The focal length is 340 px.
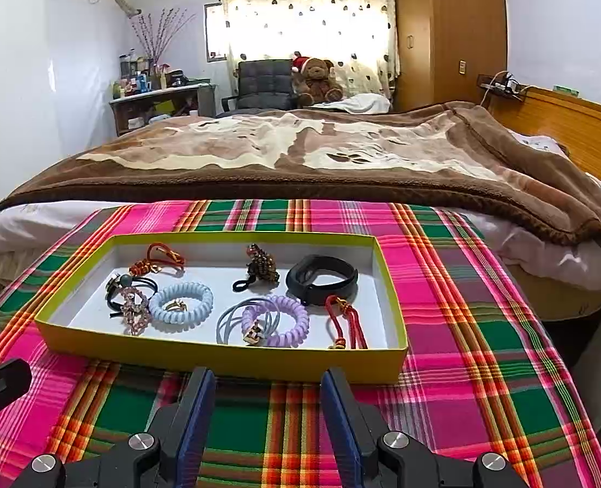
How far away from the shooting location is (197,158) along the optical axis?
91.0 centimetres

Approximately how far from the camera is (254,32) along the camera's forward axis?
7.555 ft

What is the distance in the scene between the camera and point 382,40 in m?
2.26

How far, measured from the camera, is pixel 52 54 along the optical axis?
4.439 ft

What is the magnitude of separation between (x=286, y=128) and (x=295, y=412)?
4.180 ft

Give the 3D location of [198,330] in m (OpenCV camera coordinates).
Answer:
(-0.078, 0.066, 0.242)

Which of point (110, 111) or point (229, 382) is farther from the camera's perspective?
point (110, 111)

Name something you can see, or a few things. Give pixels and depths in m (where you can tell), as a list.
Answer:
- blue coil tie (180, 303)
- black band (322, 273)
- yellow tray (212, 355): 0.194 m
- purple coil tie (276, 326)

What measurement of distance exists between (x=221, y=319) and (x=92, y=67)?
2476 mm

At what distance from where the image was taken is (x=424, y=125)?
5.016 feet

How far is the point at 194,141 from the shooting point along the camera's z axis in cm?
109.5

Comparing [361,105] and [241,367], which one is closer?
[241,367]

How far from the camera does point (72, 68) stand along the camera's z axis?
5.186 ft

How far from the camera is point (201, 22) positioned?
2.23 metres

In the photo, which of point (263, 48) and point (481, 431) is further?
point (263, 48)

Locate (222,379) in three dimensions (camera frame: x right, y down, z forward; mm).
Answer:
(-51, 89, 203)

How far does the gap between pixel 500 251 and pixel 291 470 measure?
61.1cm
